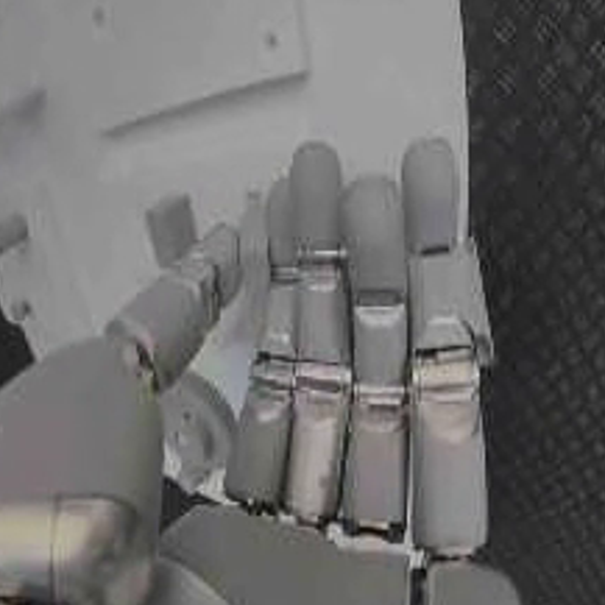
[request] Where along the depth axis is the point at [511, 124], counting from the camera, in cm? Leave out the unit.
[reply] 10.7
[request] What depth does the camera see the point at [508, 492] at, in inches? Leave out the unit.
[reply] 6.6
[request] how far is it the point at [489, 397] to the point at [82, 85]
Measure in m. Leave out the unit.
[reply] 0.215
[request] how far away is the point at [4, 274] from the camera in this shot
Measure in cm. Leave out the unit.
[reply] 24.8
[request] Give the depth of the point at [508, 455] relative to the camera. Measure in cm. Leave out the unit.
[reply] 15.9
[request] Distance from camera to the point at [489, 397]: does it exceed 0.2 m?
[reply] no
